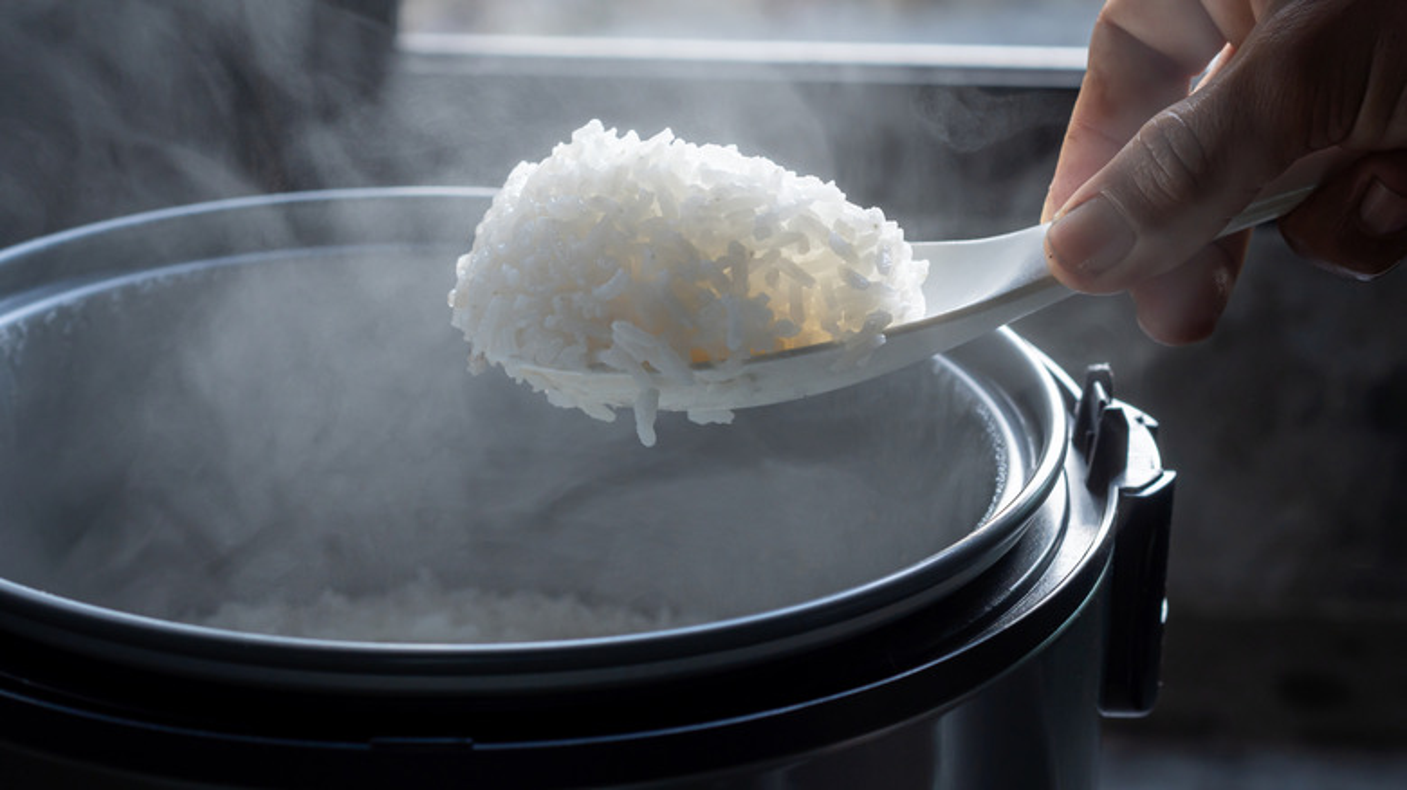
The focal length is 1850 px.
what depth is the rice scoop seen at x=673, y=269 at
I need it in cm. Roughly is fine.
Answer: 38 cm
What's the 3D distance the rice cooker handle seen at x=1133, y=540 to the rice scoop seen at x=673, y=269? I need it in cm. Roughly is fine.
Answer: 11 cm
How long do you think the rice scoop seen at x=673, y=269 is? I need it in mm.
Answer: 99 mm
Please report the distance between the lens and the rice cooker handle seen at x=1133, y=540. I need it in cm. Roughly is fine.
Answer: 38 cm
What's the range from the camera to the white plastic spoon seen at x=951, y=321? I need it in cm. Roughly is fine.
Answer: 40 cm
